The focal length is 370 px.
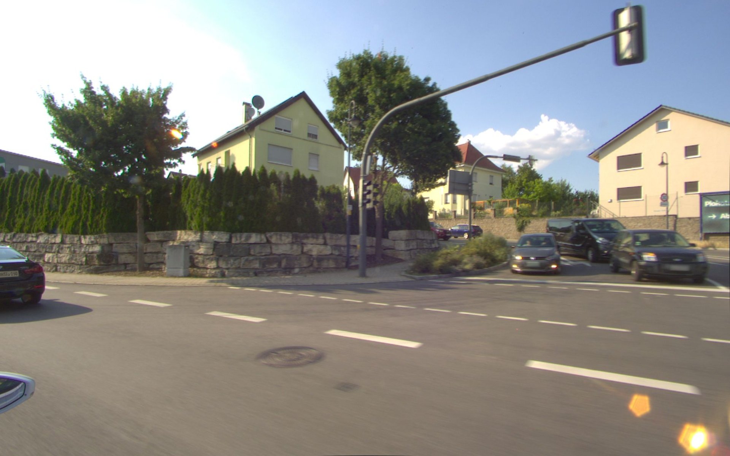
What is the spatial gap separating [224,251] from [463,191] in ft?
52.1

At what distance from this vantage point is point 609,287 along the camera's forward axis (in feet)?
33.6

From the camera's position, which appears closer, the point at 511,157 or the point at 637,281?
the point at 637,281

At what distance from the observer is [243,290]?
10.6 metres

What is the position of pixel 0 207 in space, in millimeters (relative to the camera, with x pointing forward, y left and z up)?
(21796, 21311, 1543)

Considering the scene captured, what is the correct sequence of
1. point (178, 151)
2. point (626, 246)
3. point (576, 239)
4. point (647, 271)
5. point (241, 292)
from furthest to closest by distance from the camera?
point (576, 239) > point (178, 151) > point (626, 246) > point (647, 271) > point (241, 292)

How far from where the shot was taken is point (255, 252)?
570 inches

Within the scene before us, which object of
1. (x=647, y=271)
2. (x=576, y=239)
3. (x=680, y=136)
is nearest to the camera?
(x=647, y=271)

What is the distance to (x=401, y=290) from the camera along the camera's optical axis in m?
10.3

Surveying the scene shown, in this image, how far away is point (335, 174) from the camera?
35813 millimetres

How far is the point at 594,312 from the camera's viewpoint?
7.23 meters

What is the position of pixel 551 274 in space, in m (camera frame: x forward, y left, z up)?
(13.56, -6.77, -1.40)

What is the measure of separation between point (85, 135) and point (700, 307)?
60.2 ft

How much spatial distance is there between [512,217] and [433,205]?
12.9m

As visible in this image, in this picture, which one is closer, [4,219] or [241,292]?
[241,292]

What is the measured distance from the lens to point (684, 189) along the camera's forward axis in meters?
30.7

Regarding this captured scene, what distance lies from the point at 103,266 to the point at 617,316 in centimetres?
1863

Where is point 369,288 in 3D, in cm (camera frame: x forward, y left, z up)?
(1075, -12, -149)

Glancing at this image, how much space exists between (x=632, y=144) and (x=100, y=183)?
130ft

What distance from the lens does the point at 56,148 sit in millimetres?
13817

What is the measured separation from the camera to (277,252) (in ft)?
48.2

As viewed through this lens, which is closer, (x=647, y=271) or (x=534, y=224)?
(x=647, y=271)

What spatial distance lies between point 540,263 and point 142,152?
51.3 feet
